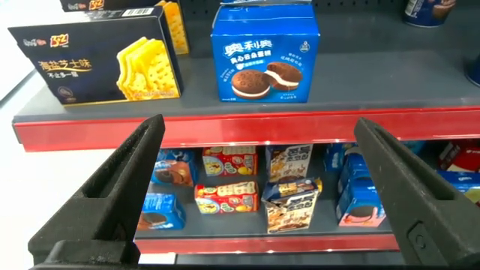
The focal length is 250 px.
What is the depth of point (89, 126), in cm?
30.4
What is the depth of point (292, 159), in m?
0.62
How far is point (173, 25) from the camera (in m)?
0.37
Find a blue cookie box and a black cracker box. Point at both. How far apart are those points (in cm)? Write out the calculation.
Blue cookie box: at (264, 51), depth ~ 25.7 cm
Black cracker box: at (112, 61), depth ~ 28.1 cm
Difference in the image plane ~ 17.4 cm
Depth difference = 28.1 - 25.7 = 2.4 cm
Straight-line distance = sqrt(difference in the image plane**2 + depth difference**2) = sqrt(17.4**2 + 2.4**2) = 17.6 cm
